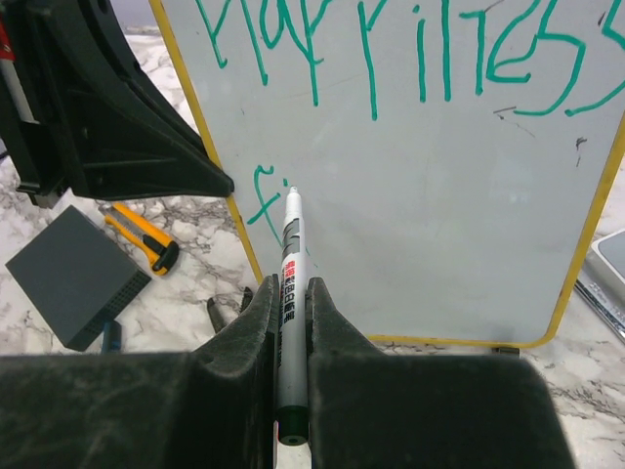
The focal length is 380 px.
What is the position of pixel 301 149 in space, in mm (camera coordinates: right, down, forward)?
(-8, -48, 211)

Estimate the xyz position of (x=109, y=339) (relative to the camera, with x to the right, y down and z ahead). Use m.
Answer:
(-0.201, 0.099, 0.370)

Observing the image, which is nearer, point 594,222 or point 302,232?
point 302,232

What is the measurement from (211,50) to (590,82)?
17.1 cm

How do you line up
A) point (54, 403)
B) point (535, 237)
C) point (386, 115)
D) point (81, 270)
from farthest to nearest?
point (81, 270) → point (535, 237) → point (386, 115) → point (54, 403)

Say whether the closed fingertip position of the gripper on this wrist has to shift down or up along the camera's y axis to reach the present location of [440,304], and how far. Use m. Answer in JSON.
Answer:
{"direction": "down", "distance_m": 0.028}

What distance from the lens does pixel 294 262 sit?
153 mm

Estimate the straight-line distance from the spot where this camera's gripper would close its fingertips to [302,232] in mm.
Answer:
31

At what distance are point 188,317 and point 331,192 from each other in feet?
0.758

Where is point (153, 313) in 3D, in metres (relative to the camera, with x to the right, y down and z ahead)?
(-0.166, 0.078, 0.392)

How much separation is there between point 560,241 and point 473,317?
8.1 centimetres

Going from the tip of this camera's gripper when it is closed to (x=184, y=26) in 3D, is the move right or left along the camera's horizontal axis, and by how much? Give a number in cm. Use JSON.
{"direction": "left", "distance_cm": 5.6}

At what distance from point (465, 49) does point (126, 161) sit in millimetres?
179

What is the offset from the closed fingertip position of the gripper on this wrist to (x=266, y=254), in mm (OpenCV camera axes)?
(-29, -8, 117)

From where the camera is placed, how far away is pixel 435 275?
0.833 ft

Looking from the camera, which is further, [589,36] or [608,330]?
[608,330]

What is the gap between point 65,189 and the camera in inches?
8.25

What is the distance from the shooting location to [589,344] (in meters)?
0.291

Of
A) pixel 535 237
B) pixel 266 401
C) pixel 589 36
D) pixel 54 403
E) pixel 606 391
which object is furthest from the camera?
pixel 606 391

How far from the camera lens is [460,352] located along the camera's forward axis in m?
0.309

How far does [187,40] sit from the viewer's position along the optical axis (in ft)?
0.601

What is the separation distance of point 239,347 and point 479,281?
209 millimetres

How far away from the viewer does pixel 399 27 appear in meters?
0.162

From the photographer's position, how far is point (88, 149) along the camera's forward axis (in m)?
0.201

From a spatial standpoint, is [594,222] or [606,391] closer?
[594,222]

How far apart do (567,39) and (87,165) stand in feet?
0.761

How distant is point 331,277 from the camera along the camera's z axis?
0.895 ft
